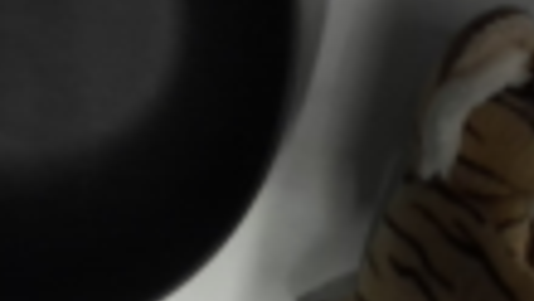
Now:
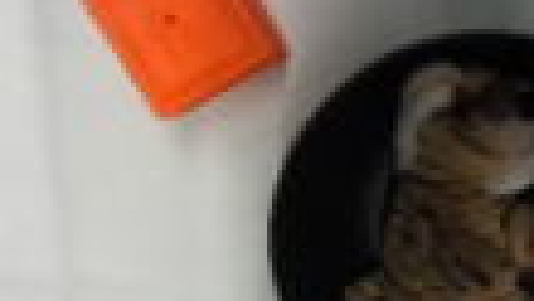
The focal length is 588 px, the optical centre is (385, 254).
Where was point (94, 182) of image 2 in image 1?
out of view
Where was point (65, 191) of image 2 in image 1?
out of view
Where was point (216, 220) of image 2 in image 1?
out of view
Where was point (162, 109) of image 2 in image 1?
out of view
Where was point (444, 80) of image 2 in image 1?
moved
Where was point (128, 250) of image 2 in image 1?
out of view
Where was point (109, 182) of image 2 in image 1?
out of view
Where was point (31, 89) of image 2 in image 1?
out of view
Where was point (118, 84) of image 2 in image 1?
out of view
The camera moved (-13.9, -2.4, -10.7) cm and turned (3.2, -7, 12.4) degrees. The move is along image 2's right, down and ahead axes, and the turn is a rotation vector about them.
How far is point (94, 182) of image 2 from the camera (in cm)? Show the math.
Match in image 1: out of view, so can't triangulate
Depth by eye ≈ 30.2 cm
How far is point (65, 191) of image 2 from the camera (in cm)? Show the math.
Match in image 1: out of view, so can't triangulate
Depth by eye ≈ 30.3 cm
